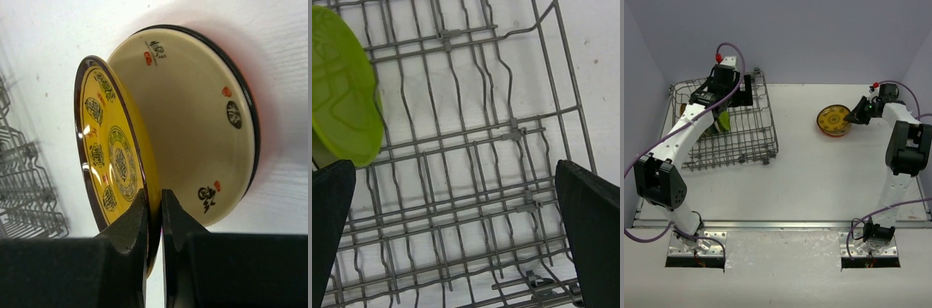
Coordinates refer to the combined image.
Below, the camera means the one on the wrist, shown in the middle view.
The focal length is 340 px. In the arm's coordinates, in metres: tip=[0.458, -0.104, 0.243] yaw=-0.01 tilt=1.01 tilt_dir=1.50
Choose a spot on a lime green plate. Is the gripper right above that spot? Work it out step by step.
Lime green plate: pixel (332, 90)
Where the gripper would land: (444, 168)
Gap right in the picture ≈ -0.100 m
Gap up in the picture ≈ 0.068 m
Picture right, in the arm's axes = (cos(yaw), sin(yaw)) = (cos(-0.01), sin(-0.01)) = (1.000, -0.010)
Picture up, in the arm's axes = (-sin(yaw), cos(yaw)) = (0.010, 1.000)
Move = gap right · picture right + gap up · picture up = -0.100 · (1.000, -0.010) + 0.068 · (0.010, 1.000) = (-0.099, 0.069) m
Goal = tip + move = (0.458, -0.104) + (-0.099, 0.069) = (0.359, -0.035) m
Distance to move = √((-0.099)² + 0.069²) = 0.121 m
Lined up (within 0.02 m)? 0.121 ≥ 0.02, so no
